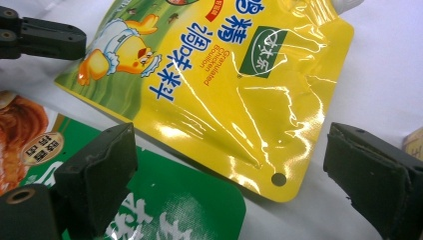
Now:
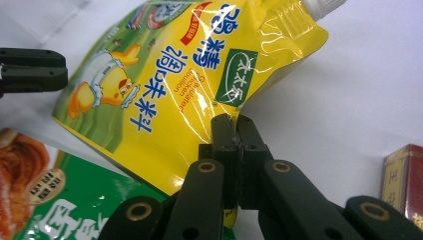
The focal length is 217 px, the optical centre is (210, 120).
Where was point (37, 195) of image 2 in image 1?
[33, 156]
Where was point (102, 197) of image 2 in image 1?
hidden
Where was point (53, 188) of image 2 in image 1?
[50, 150]
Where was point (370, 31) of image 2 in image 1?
[393, 12]
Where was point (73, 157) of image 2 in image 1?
[73, 121]
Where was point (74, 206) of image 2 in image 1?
hidden
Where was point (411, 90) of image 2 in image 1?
out of view
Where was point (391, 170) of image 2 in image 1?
[413, 148]
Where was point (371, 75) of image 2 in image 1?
[393, 55]
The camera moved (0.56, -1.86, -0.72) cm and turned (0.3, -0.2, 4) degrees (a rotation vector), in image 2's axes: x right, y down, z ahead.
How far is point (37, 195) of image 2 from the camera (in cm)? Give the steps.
Same point in image 1: (33, 156)
Lens distortion: small
With the camera's turn undone = (33, 156) rotated by (-0.3, 0.2, -4) degrees = (37, 169)
Parallax in y = 169 - 195 = -26 px
Pixels from centre = 169 - 120 = 49 px
Depth = (focal length * move down - pixels from centre * move ahead) / parallax = (217 * (-1.86) - 49 * (-0.72)) / (-26) = (-403.62 - (-35.28)) / (-26) = -368.34 / (-26) = 14.2 cm
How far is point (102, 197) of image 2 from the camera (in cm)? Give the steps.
Same point in image 1: hidden, so can't triangulate
Depth by eye ~ 13.4 cm
